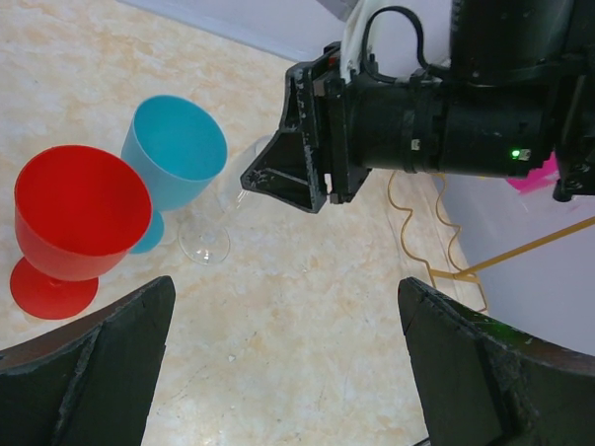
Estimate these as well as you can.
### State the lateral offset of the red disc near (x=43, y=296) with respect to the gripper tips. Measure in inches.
8.9 inches left

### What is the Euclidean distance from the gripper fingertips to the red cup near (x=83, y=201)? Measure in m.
~0.221 metres

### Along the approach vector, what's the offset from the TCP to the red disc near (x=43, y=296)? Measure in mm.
~103 millimetres

